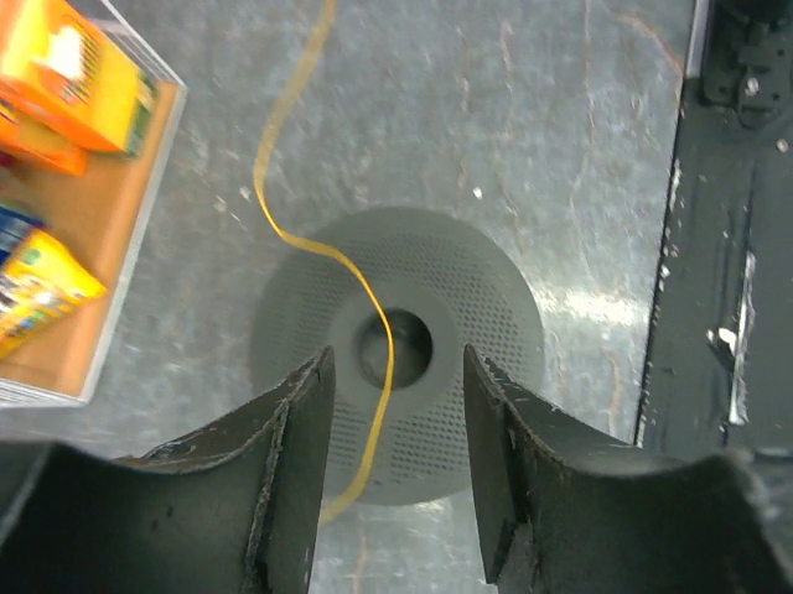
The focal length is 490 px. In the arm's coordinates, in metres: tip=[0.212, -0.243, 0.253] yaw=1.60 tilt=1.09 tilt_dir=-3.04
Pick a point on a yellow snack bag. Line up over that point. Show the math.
Yellow snack bag: at (45, 284)
Where the gripper would land: (437, 384)
Offset right in the picture: about -0.317 m
Offset up in the picture: about 0.084 m
Picture right, in the arm's axes = (cos(yaw), sin(yaw)) = (cos(1.60), sin(1.60)) = (-0.029, 1.000)
Picture up, in the arm's axes = (-sin(yaw), cos(yaw)) = (-1.000, -0.029)
Move = offset right * picture right + offset up * picture up = -0.317 * (-0.029, 1.000) + 0.084 * (-1.000, -0.029) = (-0.075, -0.319) m
New position = tip + move = (0.212, -0.243) + (-0.075, -0.319) = (0.137, -0.562) m
Distance to move = sqrt((-0.075)^2 + (-0.319)^2) = 0.328 m
Lined up before moving (within 0.02 m)? 0.328 >= 0.02, so no
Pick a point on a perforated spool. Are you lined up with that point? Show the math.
Perforated spool: at (430, 266)
Where the gripper would land: (437, 384)
Offset right in the picture: about -0.003 m
Offset up in the picture: about 0.079 m
Picture right, in the arm's axes = (cos(yaw), sin(yaw)) = (cos(1.60), sin(1.60)) = (-0.029, 1.000)
Picture up, in the arm's axes = (-sin(yaw), cos(yaw)) = (-1.000, -0.029)
Move = offset right * picture right + offset up * picture up = -0.003 * (-0.029, 1.000) + 0.079 * (-1.000, -0.029) = (-0.079, -0.005) m
New position = tip + move = (0.212, -0.243) + (-0.079, -0.005) = (0.133, -0.248) m
Distance to move = sqrt((-0.079)^2 + (-0.005)^2) = 0.079 m
Lined up (within 0.02 m)? 0.079 >= 0.02, so no
